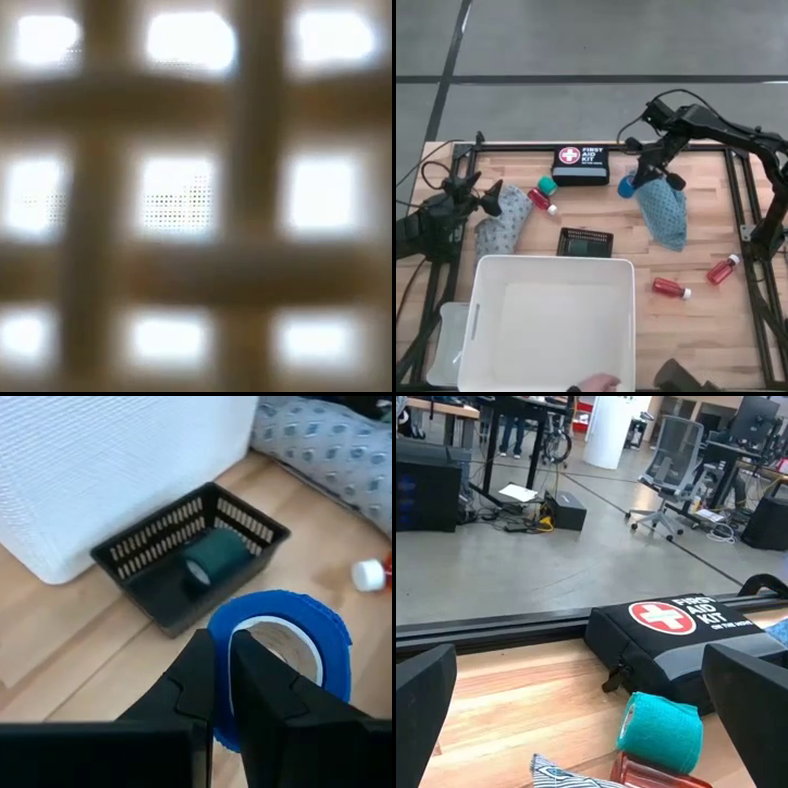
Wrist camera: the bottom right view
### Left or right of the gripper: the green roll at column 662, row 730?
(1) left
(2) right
(2)

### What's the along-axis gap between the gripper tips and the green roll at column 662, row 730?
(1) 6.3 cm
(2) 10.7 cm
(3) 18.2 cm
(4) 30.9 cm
(2)

